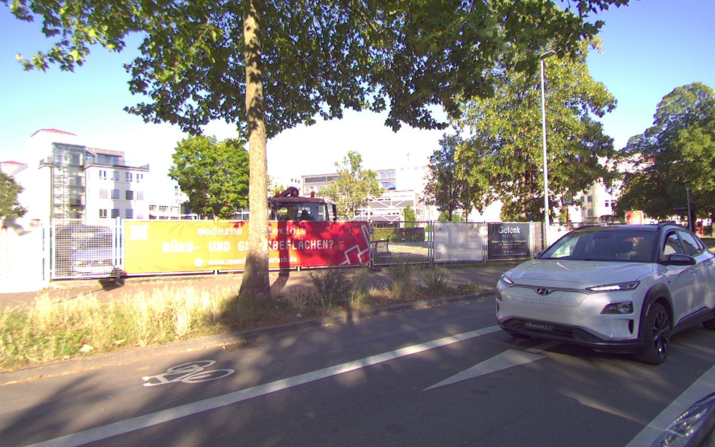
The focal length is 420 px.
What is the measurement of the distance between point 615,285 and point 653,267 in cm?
64

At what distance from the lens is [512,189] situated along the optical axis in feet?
75.6

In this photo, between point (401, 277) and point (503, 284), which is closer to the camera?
point (503, 284)

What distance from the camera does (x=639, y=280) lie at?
4.60m

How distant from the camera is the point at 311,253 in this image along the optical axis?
13.4 meters

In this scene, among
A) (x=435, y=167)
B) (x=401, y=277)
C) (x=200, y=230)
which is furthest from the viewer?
(x=435, y=167)

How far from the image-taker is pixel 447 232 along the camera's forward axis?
51.7 feet

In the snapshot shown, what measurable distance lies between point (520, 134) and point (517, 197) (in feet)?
16.5

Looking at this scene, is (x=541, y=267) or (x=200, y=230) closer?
(x=541, y=267)

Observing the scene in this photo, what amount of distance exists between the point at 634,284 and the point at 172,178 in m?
31.8

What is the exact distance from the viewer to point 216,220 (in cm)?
1223

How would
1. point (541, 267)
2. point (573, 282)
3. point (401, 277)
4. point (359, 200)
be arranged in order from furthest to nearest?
point (359, 200)
point (401, 277)
point (541, 267)
point (573, 282)

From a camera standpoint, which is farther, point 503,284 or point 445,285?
point 445,285

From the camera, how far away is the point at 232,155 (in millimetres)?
32051

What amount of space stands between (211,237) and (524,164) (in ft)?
52.7

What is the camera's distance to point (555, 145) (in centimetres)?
2044

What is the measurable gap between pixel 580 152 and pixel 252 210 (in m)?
17.4

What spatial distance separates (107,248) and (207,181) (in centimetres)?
2117

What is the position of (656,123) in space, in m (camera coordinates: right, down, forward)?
(30.25, -9.77, 43.04)

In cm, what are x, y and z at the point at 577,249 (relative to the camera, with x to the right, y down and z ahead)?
(361, 41, 696)

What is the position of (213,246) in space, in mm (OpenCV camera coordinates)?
(-4244, 651, 12136)

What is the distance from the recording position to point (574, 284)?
4.75 m

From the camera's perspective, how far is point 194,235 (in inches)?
469
